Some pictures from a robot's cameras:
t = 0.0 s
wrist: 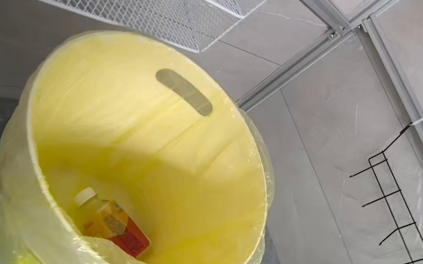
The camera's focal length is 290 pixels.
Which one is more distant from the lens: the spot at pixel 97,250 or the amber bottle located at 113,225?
I'd go with the amber bottle located at 113,225.
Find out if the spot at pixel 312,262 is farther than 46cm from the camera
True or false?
True
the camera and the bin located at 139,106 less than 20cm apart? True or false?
False
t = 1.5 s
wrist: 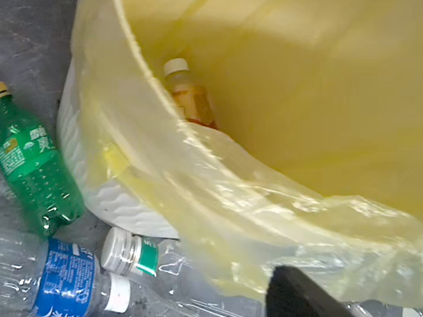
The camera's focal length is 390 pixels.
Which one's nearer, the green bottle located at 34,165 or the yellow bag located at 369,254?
The yellow bag is in front.
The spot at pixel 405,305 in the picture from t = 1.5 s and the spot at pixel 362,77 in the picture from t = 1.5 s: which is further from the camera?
The spot at pixel 362,77 in the picture from t = 1.5 s is the farther one.
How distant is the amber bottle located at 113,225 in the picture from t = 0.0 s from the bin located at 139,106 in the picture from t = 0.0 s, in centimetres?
Somewhere around 18.5cm.
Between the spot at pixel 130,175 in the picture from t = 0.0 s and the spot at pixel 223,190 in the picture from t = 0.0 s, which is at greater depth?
the spot at pixel 130,175 in the picture from t = 0.0 s
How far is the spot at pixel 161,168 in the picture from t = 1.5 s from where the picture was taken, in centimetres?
20.3cm, roughly.
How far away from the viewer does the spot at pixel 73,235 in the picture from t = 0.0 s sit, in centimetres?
Roughly 20.6cm.
